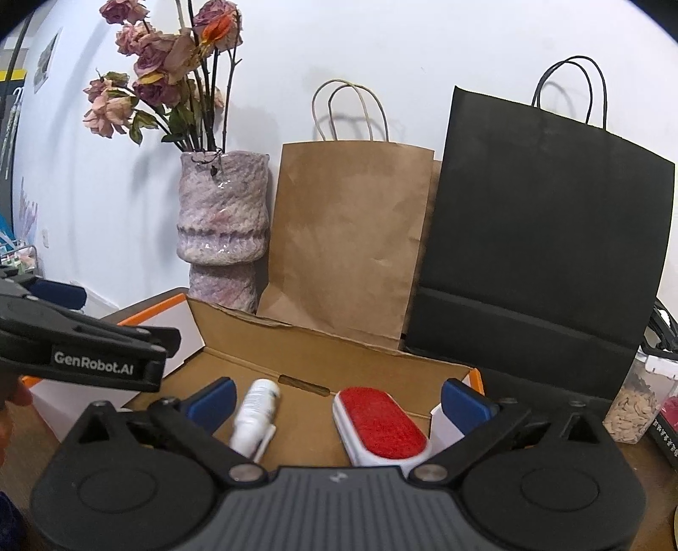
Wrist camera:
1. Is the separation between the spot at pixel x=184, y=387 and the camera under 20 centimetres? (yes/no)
no
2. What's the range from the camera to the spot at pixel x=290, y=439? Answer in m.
about 0.258 metres
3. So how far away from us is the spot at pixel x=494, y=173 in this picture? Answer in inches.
about 9.4 inches
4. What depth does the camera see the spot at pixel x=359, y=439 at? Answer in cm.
about 21.4 centimetres
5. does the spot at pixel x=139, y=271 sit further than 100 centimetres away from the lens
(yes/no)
no
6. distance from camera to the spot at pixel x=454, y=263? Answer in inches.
about 10.8 inches
